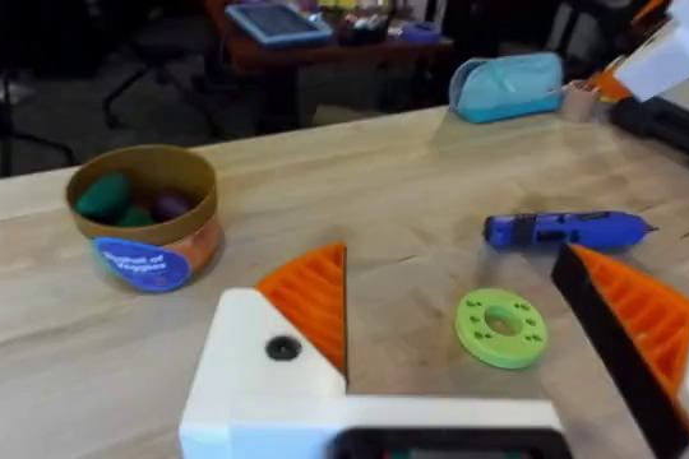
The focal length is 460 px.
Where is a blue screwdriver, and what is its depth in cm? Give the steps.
Pixel: (609, 228)
Opposite edges: (484, 229), (655, 229)
Apparent span = 655 − 484 = 171 px
Physical span ≈ 22.5 cm
Depth = focal length × physical span / apparent span = 460 × 22.5 / 171 = 60.5 cm
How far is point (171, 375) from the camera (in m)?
0.412
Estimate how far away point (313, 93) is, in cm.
290.6
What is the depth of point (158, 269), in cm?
44.8
